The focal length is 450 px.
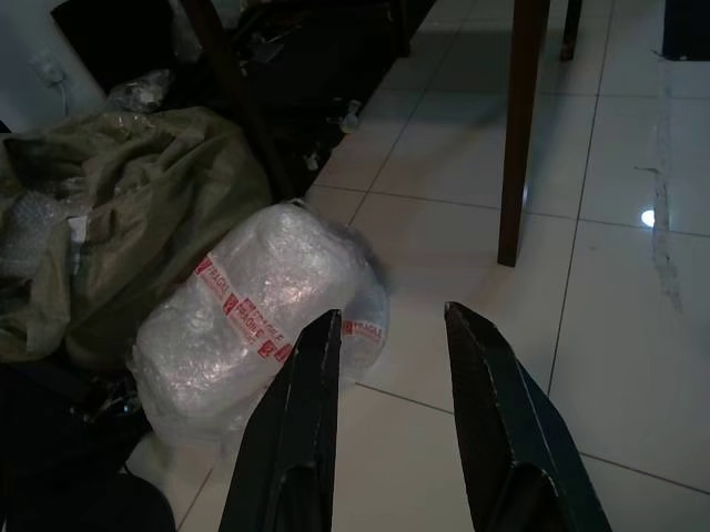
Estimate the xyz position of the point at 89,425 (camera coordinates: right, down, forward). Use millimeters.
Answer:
(-552, 322, 931)

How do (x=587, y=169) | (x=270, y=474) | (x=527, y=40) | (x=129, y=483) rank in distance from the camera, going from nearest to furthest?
(x=270, y=474) → (x=527, y=40) → (x=129, y=483) → (x=587, y=169)

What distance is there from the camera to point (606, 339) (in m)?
0.888

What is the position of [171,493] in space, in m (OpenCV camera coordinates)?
(-0.364, 0.439, 0.883)

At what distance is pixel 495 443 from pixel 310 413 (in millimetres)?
31

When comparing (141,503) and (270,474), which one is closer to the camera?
(270,474)

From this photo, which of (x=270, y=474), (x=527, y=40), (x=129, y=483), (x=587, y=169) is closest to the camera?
(x=270, y=474)

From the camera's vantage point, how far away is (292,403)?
0.253 ft

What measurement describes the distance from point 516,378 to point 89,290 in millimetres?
798

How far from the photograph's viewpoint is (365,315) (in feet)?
3.159

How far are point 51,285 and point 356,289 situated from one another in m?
0.503

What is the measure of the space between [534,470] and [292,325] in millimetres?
735

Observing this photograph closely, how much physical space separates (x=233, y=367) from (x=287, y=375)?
2.404ft

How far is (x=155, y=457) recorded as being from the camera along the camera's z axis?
0.937 meters

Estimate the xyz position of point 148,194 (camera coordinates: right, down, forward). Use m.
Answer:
(-0.358, -0.124, 0.770)

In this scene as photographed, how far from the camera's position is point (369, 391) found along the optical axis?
926 millimetres

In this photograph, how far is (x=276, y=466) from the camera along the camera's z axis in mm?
67

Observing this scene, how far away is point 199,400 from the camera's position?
0.774 meters

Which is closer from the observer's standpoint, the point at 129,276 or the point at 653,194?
the point at 129,276

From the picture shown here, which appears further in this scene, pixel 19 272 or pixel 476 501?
pixel 19 272

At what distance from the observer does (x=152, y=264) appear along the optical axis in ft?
2.702

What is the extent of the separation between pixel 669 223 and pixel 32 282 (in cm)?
126.6

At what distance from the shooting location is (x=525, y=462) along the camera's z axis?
0.067 m
